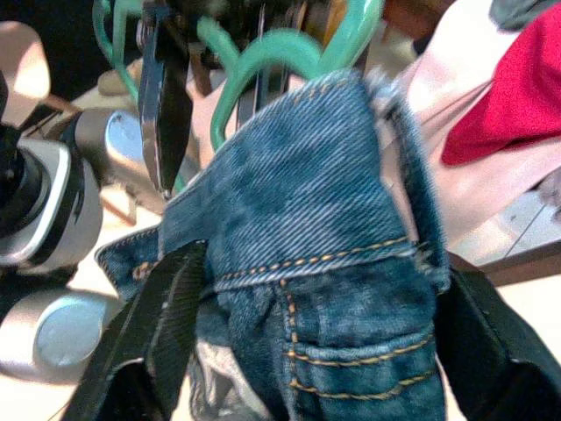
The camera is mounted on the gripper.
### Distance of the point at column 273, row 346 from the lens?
I'd say 89 mm.

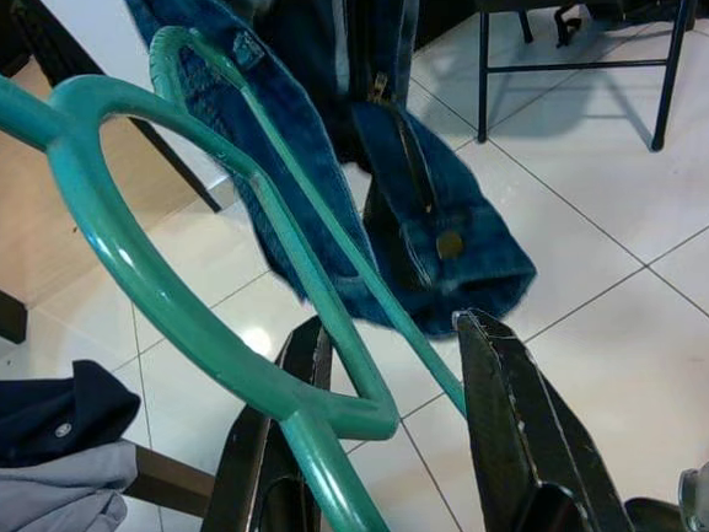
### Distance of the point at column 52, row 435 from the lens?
I'd say 386 mm.

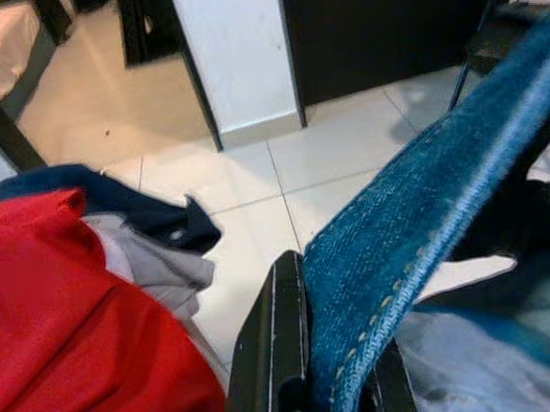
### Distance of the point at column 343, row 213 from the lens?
I'd say 96 mm.

